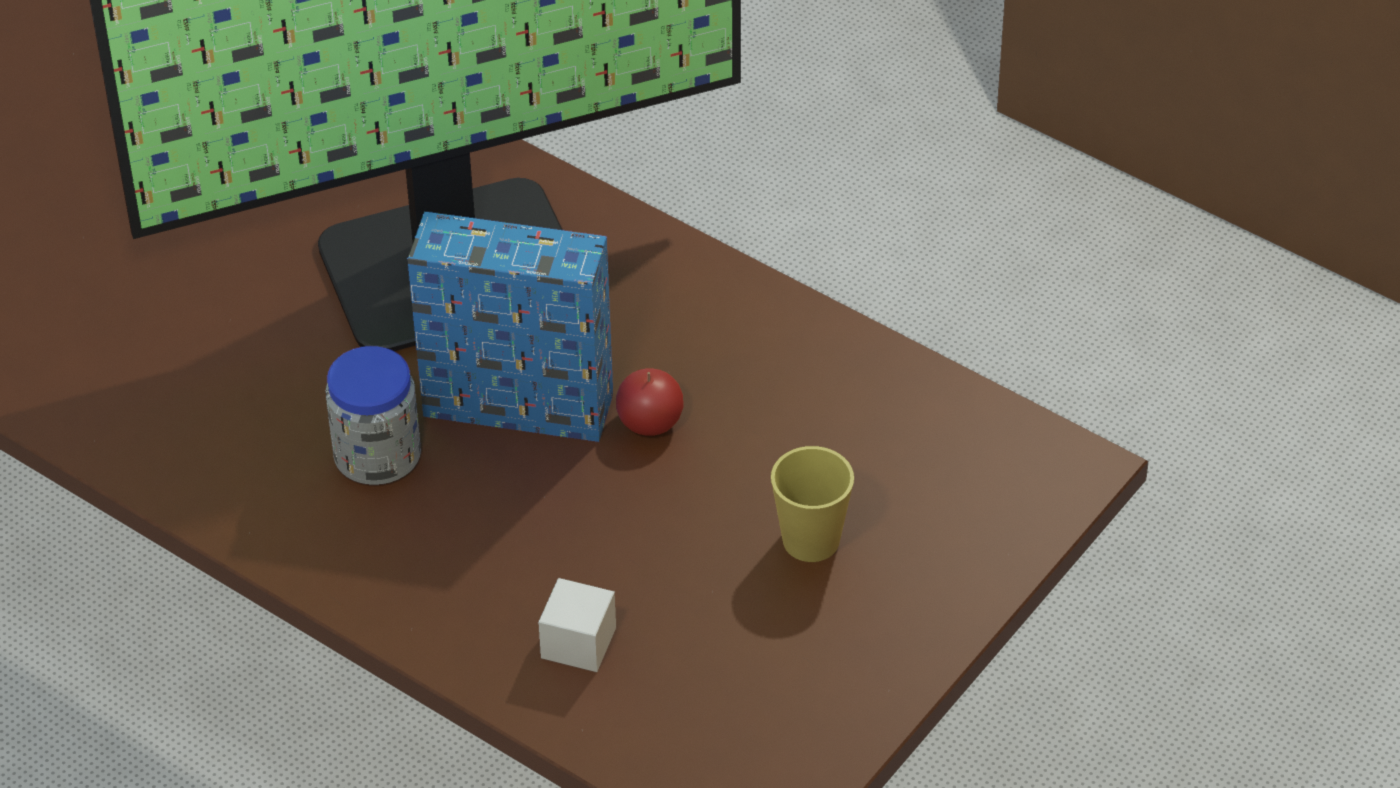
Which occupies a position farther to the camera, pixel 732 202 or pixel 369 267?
pixel 732 202

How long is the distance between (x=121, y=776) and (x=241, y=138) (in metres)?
0.96

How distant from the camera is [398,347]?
3280 mm

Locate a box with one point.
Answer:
(512,325)

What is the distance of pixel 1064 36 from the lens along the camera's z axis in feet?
14.27

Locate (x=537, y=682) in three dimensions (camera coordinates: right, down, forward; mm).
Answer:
(-136, 241, 3028)

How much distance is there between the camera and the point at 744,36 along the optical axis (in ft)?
15.14

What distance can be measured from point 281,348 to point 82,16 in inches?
20.07

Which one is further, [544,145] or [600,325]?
[544,145]

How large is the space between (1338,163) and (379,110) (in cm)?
144.3

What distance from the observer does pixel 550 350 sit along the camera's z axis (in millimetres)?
3131

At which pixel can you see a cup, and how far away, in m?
(812, 500), 3.127 m

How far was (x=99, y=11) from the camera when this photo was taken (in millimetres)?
2989

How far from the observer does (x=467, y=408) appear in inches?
126.36

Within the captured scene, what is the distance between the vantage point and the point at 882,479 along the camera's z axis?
3175 millimetres

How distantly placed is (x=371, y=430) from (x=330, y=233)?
320 mm

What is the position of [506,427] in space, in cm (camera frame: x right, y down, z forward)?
(-17.2, 3.0, 321.8)

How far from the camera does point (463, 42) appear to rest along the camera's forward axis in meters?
3.16

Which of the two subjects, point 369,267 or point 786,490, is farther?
point 369,267
